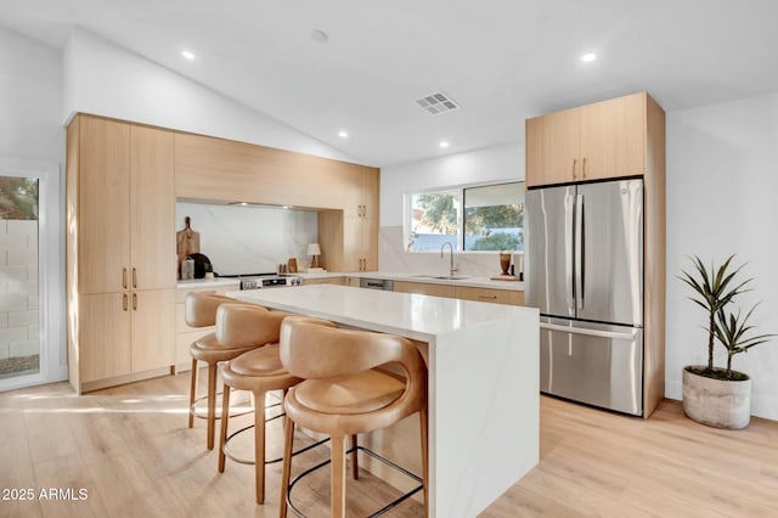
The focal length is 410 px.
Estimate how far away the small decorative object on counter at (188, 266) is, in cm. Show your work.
Edge pixels: (187, 256), (187, 280)
Physical size ≈ 25.5 cm
Size in pixels = 280 - 256 = 24 px
Distance = focal length * physical size / size in pixels = 410 * 25.5 / 24 = 435.6 cm
